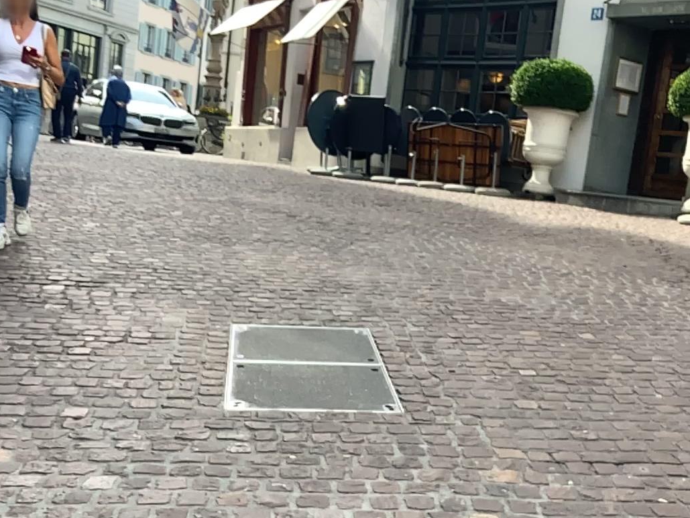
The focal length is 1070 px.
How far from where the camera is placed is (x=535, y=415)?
13.2ft

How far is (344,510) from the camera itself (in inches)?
119

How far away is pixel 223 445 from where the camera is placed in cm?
351

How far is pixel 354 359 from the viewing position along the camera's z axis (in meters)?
4.62

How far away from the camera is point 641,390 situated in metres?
4.42

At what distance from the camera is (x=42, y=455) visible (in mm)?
3346
